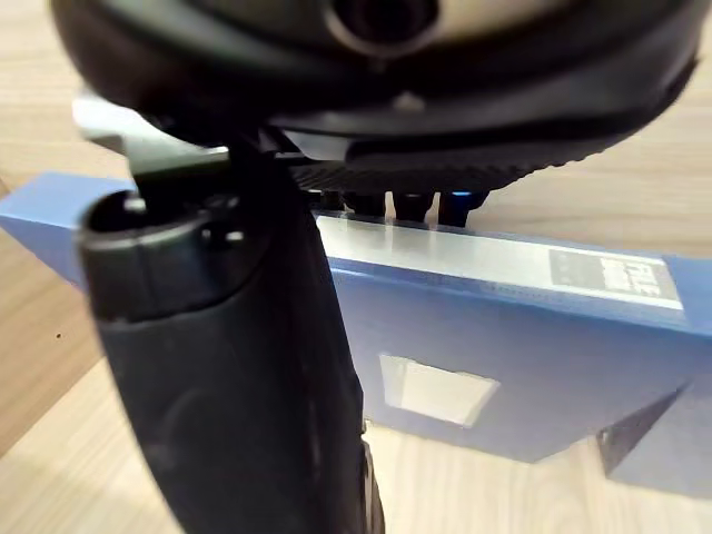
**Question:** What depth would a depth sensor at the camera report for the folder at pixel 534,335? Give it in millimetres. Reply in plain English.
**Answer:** 120 mm, roughly.

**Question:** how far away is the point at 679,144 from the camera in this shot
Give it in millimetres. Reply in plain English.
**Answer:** Estimated at 140 mm.

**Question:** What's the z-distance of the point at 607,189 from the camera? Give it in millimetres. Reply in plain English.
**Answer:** Estimated at 161 mm.

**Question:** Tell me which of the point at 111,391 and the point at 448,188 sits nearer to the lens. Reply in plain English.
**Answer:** That would be the point at 448,188.

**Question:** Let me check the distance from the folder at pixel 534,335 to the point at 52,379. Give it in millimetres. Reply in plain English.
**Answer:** I get 406 mm.

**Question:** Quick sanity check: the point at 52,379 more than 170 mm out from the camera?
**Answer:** yes

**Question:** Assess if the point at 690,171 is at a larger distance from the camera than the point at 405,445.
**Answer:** no

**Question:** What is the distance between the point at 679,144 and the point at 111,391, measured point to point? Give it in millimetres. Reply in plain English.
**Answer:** Looks like 452 mm.

